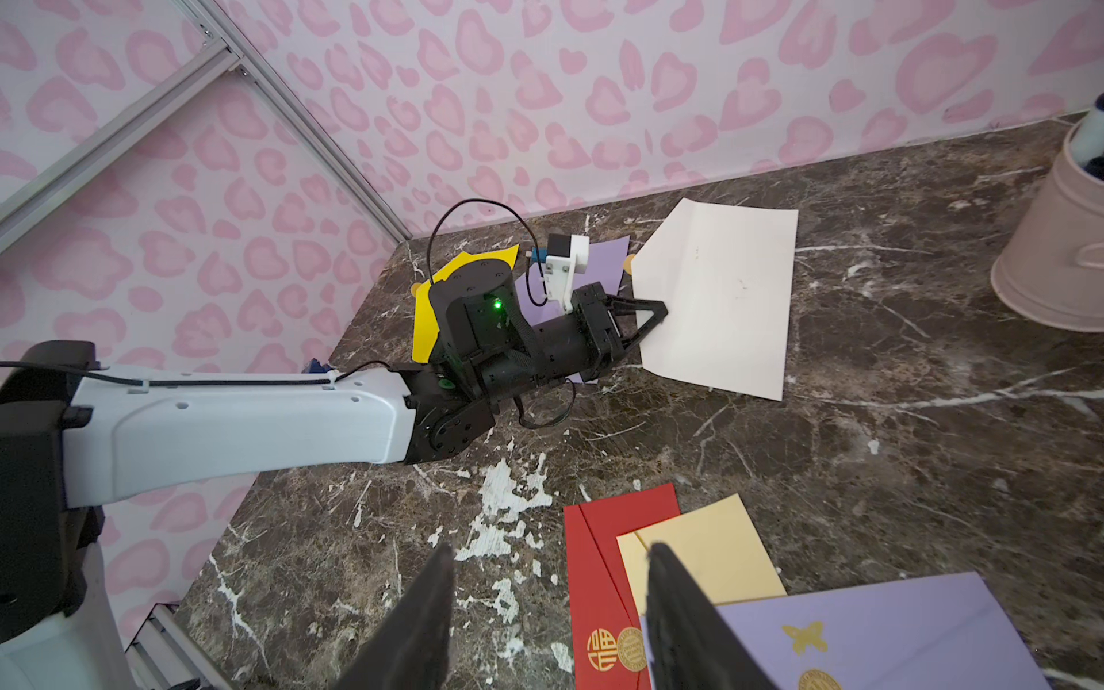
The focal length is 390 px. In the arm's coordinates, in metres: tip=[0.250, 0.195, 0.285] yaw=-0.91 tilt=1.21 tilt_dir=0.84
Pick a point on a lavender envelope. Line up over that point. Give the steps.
Lavender envelope: pixel (926, 633)
Where the gripper would land: (711, 658)
Error right in the image ≈ 0.131 m
Error up in the image ≈ 0.009 m
Image right, in the arm's axes = (cos(yaw), sin(yaw)) = (cos(-0.91), sin(-0.91)) = (0.614, -0.790)
Image up, in the arm's axes = (-sin(yaw), cos(yaw)) = (0.790, 0.614)
Move = error right × image right + error up × image up = 0.131 × (0.614, -0.790) + 0.009 × (0.790, 0.614) = (0.088, -0.098) m
Goal = tip + move = (0.250, 0.195) + (0.088, -0.098) = (0.338, 0.097) m
Length of the move = √(0.088² + (-0.098)²) = 0.132 m
Lined up before the move (within 0.02 m)? 0.132 ≥ 0.02, so no
